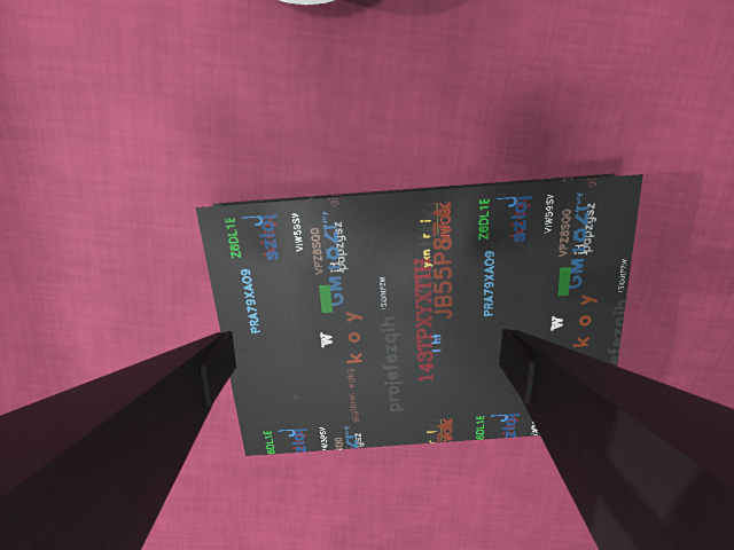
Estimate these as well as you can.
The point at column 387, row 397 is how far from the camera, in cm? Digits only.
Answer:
19.6
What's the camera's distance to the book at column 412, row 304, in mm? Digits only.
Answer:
182
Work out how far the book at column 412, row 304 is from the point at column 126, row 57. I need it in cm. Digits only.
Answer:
17.6
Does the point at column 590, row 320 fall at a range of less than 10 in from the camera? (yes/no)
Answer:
yes
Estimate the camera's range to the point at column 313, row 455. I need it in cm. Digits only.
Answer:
23.2
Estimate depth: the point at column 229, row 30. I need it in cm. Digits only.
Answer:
16.5
